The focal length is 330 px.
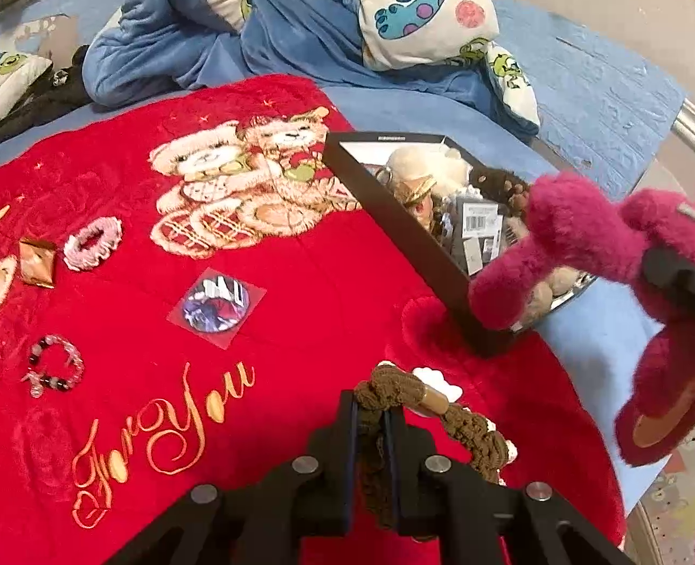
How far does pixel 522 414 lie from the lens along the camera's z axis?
0.227m

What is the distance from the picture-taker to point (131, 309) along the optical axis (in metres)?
0.245

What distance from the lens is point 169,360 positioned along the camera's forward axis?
22.0 cm

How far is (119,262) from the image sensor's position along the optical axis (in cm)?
27.5

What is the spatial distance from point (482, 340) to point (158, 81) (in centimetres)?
85.5

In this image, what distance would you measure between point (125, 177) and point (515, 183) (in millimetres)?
492

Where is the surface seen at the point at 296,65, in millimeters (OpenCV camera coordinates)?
(-131, -537, 683)

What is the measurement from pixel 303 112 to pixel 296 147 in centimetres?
13.1

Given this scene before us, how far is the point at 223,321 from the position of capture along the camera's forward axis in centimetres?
24.9

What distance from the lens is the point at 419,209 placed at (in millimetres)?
312

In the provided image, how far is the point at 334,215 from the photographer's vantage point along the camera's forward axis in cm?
35.5

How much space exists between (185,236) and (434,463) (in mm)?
312

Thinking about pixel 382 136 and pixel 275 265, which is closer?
pixel 275 265

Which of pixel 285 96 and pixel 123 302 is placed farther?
pixel 285 96

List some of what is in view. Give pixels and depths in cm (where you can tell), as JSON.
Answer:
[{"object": "clear sleeve", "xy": [216, 304]}, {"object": "beaded bracelet", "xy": [55, 366]}, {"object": "cartoon-print duvet", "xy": [410, 5]}, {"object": "pink frilly scrunchie", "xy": [95, 243], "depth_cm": 28.4}, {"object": "bear", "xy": [636, 269]}, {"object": "brown crocheted hair scrunchie", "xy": [423, 414]}]

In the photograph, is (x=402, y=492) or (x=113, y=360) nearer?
(x=402, y=492)

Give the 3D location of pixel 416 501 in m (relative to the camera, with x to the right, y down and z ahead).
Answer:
(0.015, 0.050, 0.063)

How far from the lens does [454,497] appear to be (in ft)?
0.194
